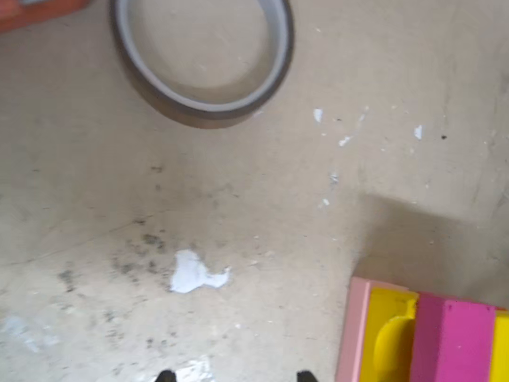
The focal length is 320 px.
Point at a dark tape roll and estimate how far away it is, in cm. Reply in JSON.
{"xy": [204, 116], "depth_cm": 15.5}
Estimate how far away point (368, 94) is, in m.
0.197
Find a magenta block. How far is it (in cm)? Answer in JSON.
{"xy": [455, 326], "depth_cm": 13.4}
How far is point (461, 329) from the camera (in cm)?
13.5
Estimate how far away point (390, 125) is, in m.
0.200
